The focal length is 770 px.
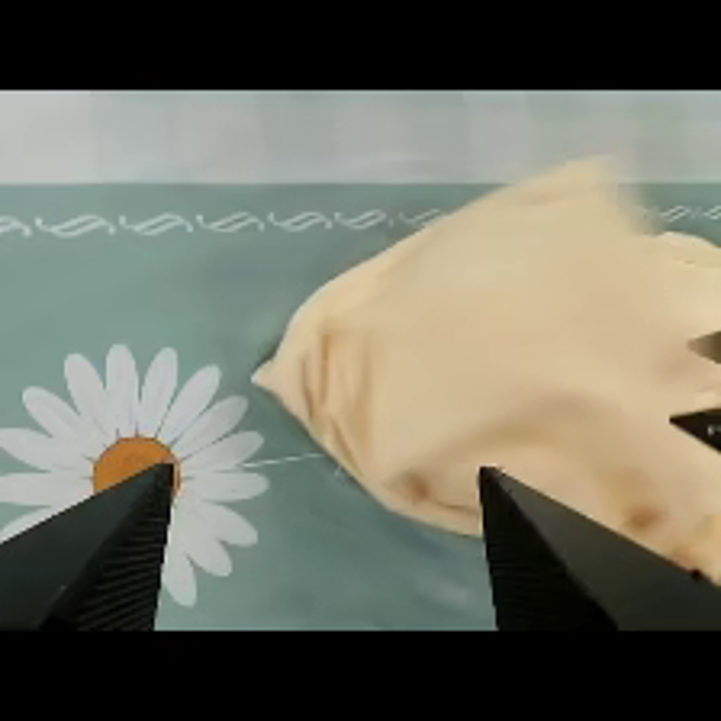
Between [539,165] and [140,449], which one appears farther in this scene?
[539,165]

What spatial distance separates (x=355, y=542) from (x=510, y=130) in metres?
0.238

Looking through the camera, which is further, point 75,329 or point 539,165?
point 539,165

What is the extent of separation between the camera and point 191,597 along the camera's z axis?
1.142 ft

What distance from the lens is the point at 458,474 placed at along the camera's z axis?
39.3cm

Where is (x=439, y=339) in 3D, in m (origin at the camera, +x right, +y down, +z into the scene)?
(0.052, -0.017, 0.389)

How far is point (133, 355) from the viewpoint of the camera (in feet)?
1.116

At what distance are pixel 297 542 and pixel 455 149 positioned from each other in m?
0.220

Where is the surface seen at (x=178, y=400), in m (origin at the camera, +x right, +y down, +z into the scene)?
(-0.071, 0.012, 0.348)

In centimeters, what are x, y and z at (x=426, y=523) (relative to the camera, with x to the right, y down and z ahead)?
(4.7, 7.7, 39.8)

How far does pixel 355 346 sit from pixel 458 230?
0.285 feet

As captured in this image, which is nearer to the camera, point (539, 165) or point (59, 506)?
point (59, 506)

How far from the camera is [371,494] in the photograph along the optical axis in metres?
0.386

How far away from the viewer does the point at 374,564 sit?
38.5 cm

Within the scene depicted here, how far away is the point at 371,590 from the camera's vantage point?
385mm

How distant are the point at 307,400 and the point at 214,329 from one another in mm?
56

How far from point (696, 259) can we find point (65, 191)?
351mm

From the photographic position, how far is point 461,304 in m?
0.394

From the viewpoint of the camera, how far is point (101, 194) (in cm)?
33.7

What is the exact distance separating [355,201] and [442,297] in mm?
65

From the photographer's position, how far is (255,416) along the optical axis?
0.362 metres
